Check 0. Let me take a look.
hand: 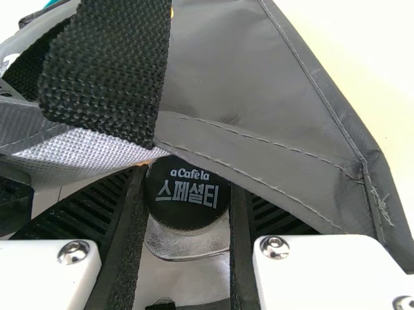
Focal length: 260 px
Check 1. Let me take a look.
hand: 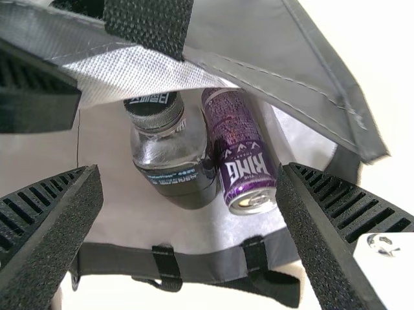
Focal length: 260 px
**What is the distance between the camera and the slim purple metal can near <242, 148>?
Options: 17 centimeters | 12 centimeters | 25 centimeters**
25 centimeters

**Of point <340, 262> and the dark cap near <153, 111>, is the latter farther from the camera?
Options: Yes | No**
Yes

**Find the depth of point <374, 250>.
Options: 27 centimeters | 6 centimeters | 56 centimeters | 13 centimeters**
6 centimeters

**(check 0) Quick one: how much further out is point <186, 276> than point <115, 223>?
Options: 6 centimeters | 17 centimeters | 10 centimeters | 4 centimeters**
17 centimeters

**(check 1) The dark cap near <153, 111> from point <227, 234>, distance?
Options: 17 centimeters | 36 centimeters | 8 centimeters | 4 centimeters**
17 centimeters

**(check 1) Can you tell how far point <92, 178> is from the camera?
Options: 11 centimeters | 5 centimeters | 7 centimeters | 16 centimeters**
11 centimeters

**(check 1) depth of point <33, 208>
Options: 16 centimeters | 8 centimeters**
8 centimeters

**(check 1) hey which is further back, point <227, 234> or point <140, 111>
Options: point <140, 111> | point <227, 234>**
point <227, 234>

